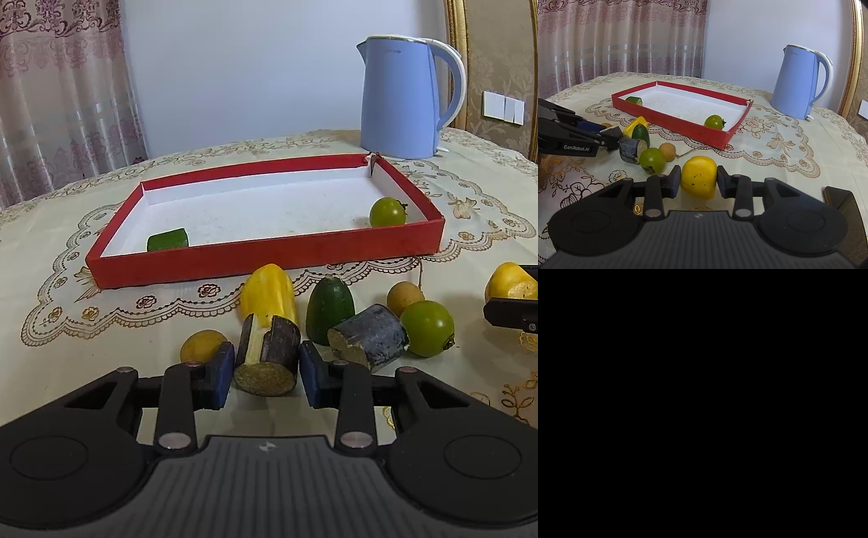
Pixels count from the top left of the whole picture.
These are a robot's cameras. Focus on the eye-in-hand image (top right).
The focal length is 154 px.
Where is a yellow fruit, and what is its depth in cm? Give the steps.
Location: (699, 177)
Edges: (697, 198), (700, 155)
Apparent size = √((700 − 697)² + (198 − 155)²) = 43 px
True size ≈ 3.9 cm
Depth = focal length × true size / apparent size = 154 × 3.9 / 43 = 14.0 cm
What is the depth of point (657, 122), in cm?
29.7
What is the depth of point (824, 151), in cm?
26.7
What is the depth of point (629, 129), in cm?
24.9
